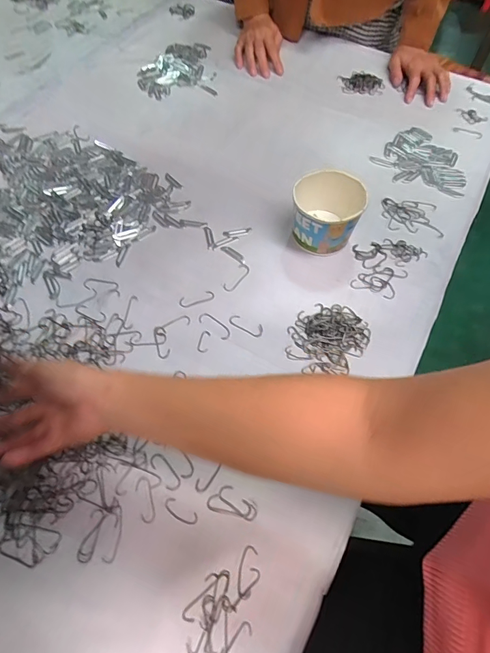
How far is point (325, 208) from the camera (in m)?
0.491
